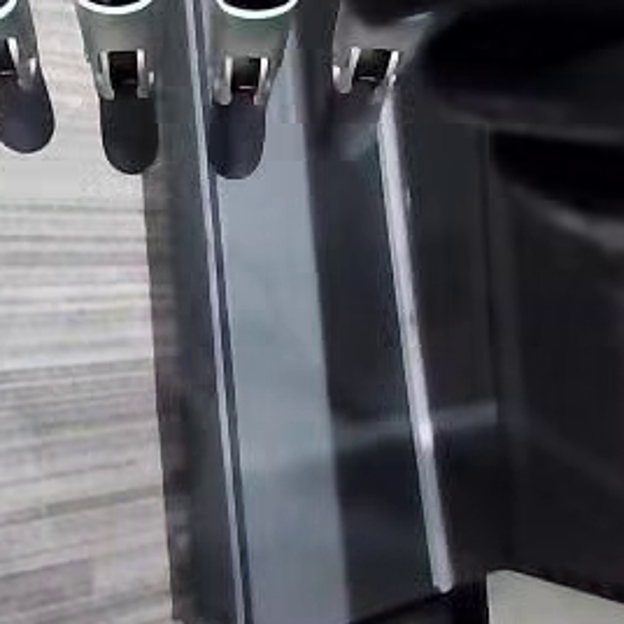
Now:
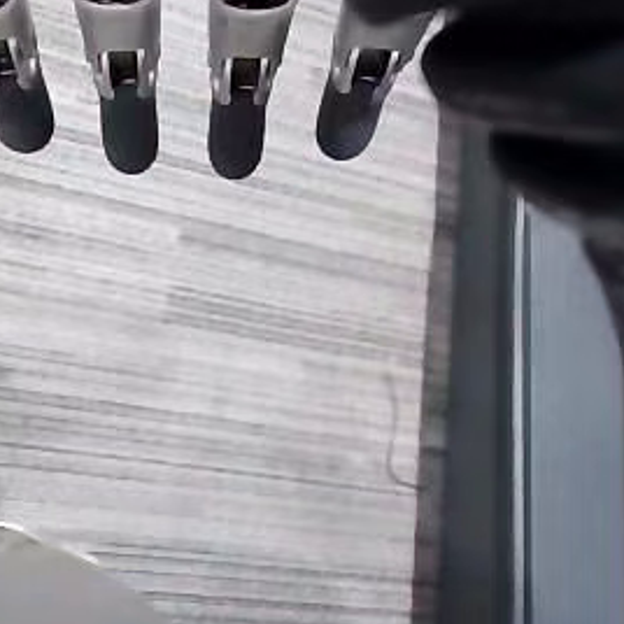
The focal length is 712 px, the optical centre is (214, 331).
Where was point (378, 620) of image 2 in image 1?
[112, 248]
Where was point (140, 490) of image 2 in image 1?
out of view
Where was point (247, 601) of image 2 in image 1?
out of view
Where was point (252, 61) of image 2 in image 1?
on the gripper
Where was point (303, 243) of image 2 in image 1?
out of view
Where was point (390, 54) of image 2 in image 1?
on the gripper
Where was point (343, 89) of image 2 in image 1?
on the gripper
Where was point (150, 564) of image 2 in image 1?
out of view
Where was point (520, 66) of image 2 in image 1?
on the gripper
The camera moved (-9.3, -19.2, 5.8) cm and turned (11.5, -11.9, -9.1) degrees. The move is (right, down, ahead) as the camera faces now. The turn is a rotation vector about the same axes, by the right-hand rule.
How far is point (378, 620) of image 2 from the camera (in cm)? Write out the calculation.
In image 1: (112, 248)
Lens distortion: small
With the camera's turn undone = (112, 248) rotated by (-11.5, 11.9, 9.1) degrees = (264, 388)
Parallax in y = 388 - 620 = -232 px
Pixels from centre = 388 - 331 = 57 px
Depth = (focal length * move down - pixels from centre * move ahead) / parallax = (712 * (-19.2) - 57 * 5.8) / (-232) = (-13670.4 - 330.6) / (-232) = -14001 / (-232) = 60.3 cm
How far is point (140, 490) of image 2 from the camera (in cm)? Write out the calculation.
In image 1: out of view, so can't triangulate
Depth by eye: about 57.0 cm
